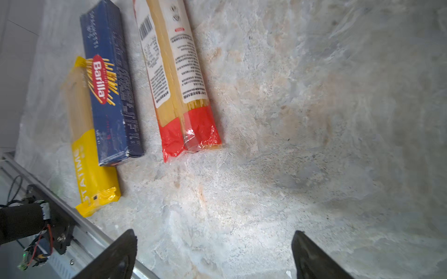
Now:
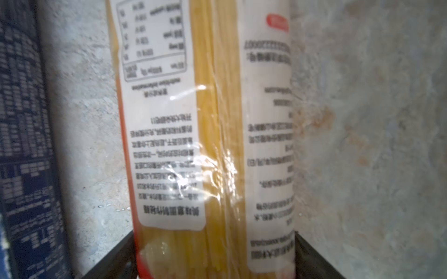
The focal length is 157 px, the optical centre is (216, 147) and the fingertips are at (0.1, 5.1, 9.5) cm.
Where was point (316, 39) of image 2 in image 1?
[207, 27]
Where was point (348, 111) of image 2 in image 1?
[226, 44]
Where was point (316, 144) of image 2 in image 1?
[217, 63]
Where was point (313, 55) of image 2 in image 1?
[208, 32]
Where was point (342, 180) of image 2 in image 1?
[232, 72]
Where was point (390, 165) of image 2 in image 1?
[251, 56]
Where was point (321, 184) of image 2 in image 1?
[223, 77]
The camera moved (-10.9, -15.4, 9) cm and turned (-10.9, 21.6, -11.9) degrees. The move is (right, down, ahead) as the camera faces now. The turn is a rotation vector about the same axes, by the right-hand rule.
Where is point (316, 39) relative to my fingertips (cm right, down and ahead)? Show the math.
Same point in image 1: (207, 27)
Lens distortion: small
With the camera's turn undone = (207, 27) rotated by (10.9, -21.6, 11.9) degrees = (172, -47)
Shift in x = 172 - 316 = -144 px
Pixels from centre = 172 - 216 = -44 px
Depth = (focal length × move right - pixels from centre × move ahead) / shift = (157 × (-10.9) - (-44) × 9) / (-144) = (-1711.3 - (-396)) / (-144) = -1315.3 / (-144) = 9.1 cm
Right of the camera ≈ 5.8 cm
Down from the camera ≈ -5.9 cm
From the fingertips = (right, down, depth) - fingertips = (5.8, -5.9, 9.1) - (0.1, 5.1, 9.5) = (5.7, -11.0, -0.4) cm
Would the fingertips close on that exact spot? no
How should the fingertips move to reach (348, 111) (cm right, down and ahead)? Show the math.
Same point in image 1: (226, 44)
Lens distortion: small
With the camera's turn undone = (226, 44) rotated by (10.9, -21.6, 11.9) degrees = (191, -10)
Shift in x = 191 - 348 = -157 px
Pixels from centre = 191 - 216 = -25 px
Depth = (focal length × move right - pixels from centre × move ahead) / shift = (157 × (-10.9) - (-25) × 9) / (-157) = (-1711.3 - (-225)) / (-157) = -1486.3 / (-157) = 9.5 cm
Right of the camera = (x - centre x) × depth / focal length = (348 - 216) × 9.5 / 157 = 8.0 cm
Down from the camera = (y - centre y) × depth / focal length = (111 - 147) × 9.5 / 157 = -2.2 cm
From the fingertips = (right, down, depth) - fingertips = (8.0, -2.2, 9.5) - (0.1, 5.1, 9.5) = (7.9, -7.3, 0.0) cm
Would the fingertips close on that exact spot? no
